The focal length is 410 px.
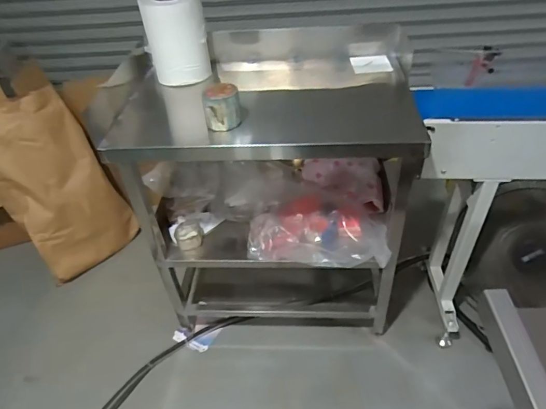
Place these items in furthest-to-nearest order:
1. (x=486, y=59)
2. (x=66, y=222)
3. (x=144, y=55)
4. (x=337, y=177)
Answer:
(x=66, y=222), (x=337, y=177), (x=144, y=55), (x=486, y=59)

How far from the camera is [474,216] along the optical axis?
1208 millimetres

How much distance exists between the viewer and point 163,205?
1.40 metres

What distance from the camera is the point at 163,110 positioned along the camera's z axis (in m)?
1.37

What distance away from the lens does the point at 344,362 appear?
1452 millimetres

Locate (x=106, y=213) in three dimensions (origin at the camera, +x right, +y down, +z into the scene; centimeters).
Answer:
(-73.5, 3.8, 180.7)

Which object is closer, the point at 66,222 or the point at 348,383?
the point at 348,383

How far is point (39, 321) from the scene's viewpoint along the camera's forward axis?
5.597 ft

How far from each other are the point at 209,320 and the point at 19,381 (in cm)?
67.1

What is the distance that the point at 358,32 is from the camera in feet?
4.28

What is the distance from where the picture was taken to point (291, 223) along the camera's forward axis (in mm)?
1301

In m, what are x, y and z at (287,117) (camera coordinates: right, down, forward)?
(0.088, -0.545, 2.570)

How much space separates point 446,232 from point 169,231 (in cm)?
97.4

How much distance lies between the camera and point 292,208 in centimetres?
136.0

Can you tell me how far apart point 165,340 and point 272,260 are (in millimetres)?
630

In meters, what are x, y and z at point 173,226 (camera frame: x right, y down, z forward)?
(-0.330, 0.073, 1.363)

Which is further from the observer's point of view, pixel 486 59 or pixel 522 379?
pixel 486 59

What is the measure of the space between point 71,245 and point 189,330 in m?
0.67

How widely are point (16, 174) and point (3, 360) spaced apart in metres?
0.69

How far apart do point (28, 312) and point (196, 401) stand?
85.1 centimetres

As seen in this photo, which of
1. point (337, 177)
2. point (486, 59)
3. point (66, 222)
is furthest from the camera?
point (66, 222)

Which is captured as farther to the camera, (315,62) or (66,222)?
(66,222)

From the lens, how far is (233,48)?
1.33 meters
